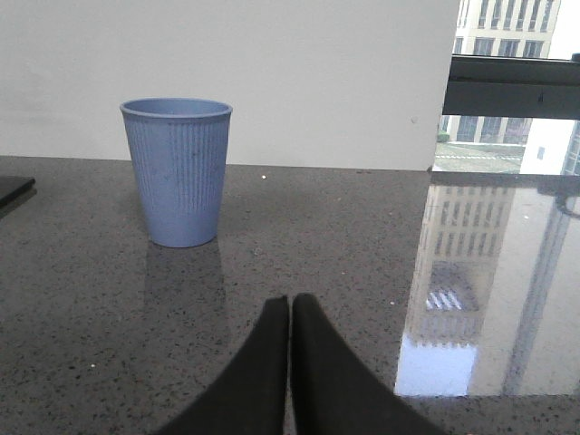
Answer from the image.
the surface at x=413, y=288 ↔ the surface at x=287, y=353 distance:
24.4 centimeters.
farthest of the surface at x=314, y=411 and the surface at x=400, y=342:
The surface at x=400, y=342.
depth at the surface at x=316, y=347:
8.6 centimeters.
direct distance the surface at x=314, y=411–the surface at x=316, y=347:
2.0 centimeters.
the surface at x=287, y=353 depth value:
9.0 centimeters.
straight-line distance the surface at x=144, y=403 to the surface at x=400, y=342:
14.2 centimeters.
